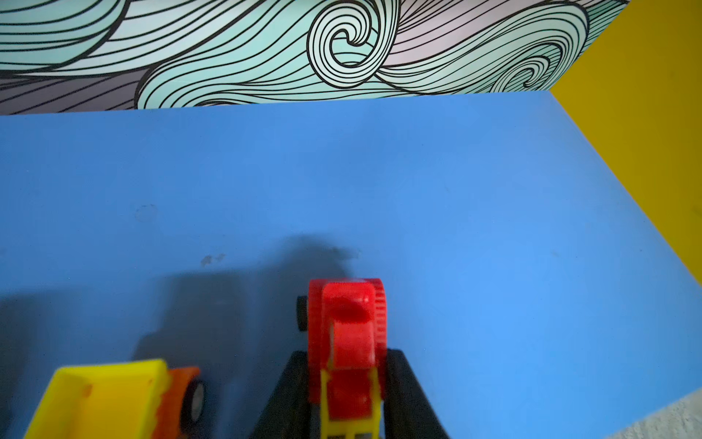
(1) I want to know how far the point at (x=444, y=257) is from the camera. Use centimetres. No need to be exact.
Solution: 13
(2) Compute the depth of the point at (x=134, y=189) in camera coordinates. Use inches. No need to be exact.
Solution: 5
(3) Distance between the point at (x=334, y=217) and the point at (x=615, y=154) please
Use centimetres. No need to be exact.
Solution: 21
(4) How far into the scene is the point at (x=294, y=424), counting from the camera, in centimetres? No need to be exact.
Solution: 7
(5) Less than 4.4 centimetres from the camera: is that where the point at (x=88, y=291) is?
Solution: No.
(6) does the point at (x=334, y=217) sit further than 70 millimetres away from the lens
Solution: Yes.
